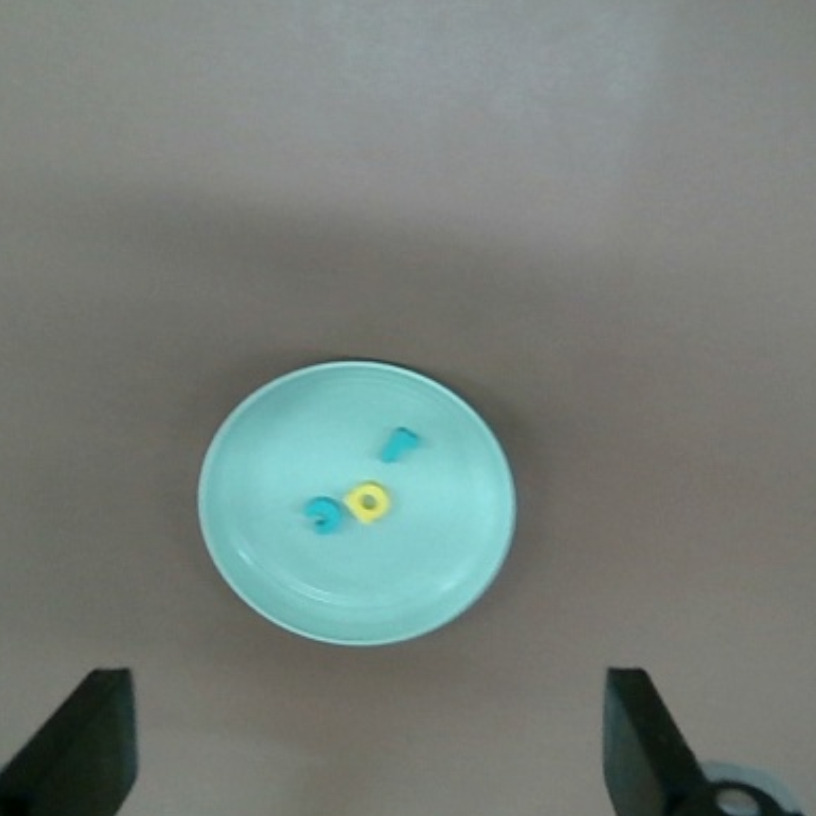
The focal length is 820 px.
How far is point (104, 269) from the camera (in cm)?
49.9
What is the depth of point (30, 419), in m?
0.526
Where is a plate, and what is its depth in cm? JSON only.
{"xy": [358, 487], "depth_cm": 53.5}
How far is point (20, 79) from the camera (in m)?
0.465
